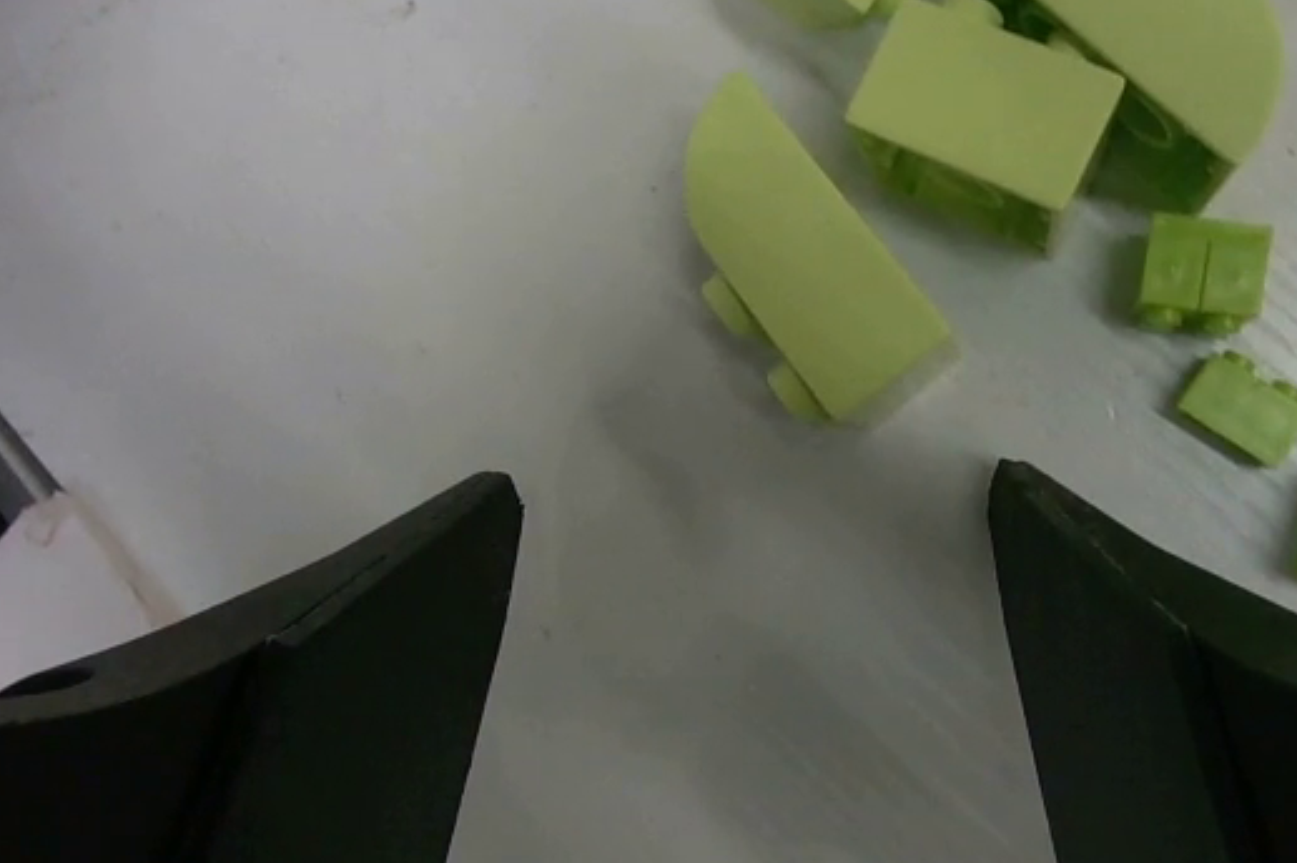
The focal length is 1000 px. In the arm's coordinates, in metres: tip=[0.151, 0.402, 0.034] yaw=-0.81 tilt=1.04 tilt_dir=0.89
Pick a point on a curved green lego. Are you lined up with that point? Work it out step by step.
Curved green lego: pixel (809, 279)
Spot straight below the gripper: (772, 490)
Offset right in the image ~ 0.014 m
Offset up in the image ~ 0.027 m
Image right, in the arm's axes = (cos(yaw), sin(yaw)) = (cos(-0.81), sin(-0.81)) = (0.689, -0.724)
Image up, in the arm's axes = (-sin(yaw), cos(yaw)) = (0.724, 0.689)
Move = offset right * image right + offset up * image up = 0.014 * (0.689, -0.724) + 0.027 * (0.724, 0.689) = (0.029, 0.008) m
New position = tip + move = (0.151, 0.402) + (0.029, 0.008) = (0.180, 0.410) m
Distance to move = sqrt(0.029**2 + 0.008**2) = 0.030 m
Lined up (within 0.02 m)? 0.030 >= 0.02, so no
